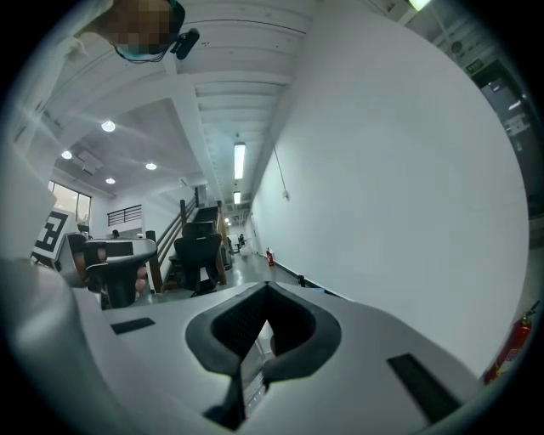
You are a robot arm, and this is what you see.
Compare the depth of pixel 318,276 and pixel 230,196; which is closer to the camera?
Comparing how far pixel 318,276 and pixel 230,196 are from the camera, the nearer is pixel 318,276.
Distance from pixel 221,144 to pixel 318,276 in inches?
The straight-line distance between pixel 318,276 and pixel 221,144 is 99.3 inches.
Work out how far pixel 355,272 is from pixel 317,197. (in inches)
The actual distance between pixel 355,272 and pixel 317,197 is close to 27.8 inches.
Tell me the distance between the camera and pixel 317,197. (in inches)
The distance from the camera to pixel 317,197 comes out to 44.9 inches.
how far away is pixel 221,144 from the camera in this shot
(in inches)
The camera sees pixel 221,144 at a depth of 79.8 inches.
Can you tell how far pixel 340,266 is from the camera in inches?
From where the picture was taken, pixel 340,266 is about 38.2 inches away.
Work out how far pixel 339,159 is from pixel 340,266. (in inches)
The Euclidean distance from pixel 339,159 to pixel 340,266 measures 33.3 inches.
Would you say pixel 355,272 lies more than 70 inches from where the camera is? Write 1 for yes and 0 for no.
0
